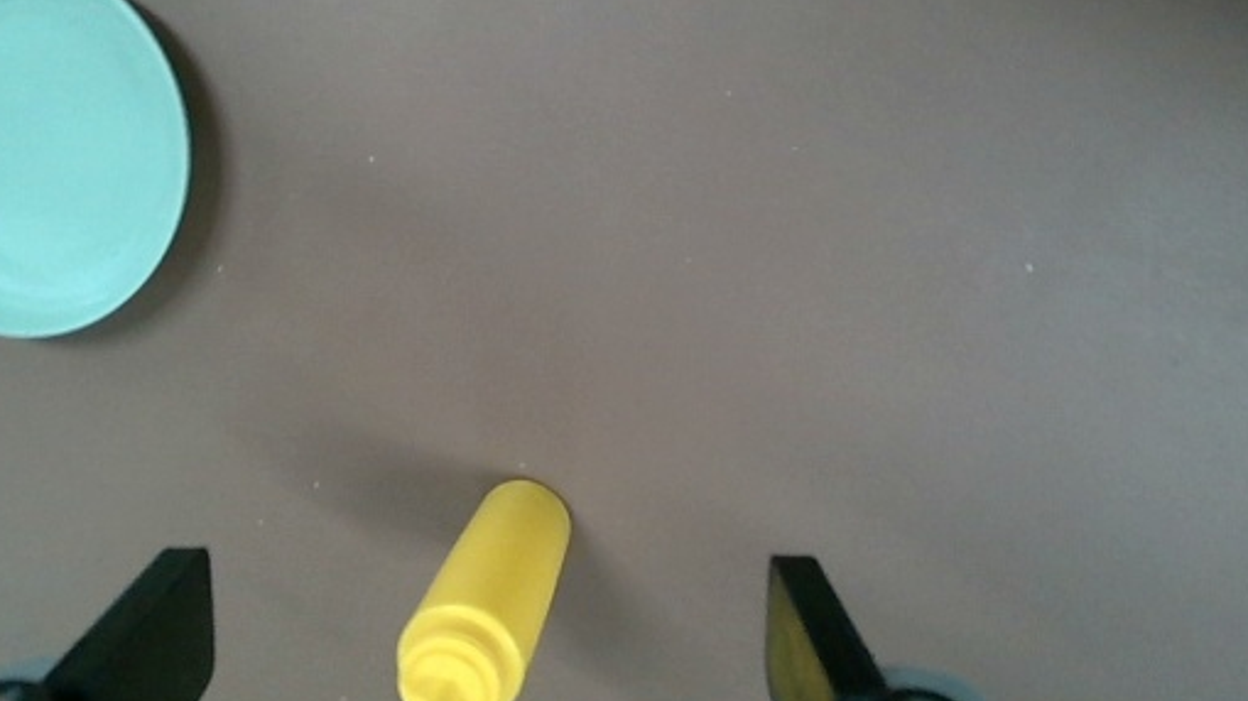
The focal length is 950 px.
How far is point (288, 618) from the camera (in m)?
0.517
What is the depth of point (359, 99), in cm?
47.6
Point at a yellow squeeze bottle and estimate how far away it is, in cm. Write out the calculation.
Location: (464, 653)
Edge pixels: (402, 630), (524, 677)
Size in pixels = √((524 - 402)² + (677 - 630)²) = 131 px
Real size ≈ 4.9 cm
Depth = focal length · real size / size in pixels = 950 · 4.9 / 131 = 35.5 cm
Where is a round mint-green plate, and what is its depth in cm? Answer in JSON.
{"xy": [11, 109], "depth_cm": 50.2}
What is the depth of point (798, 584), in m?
0.135
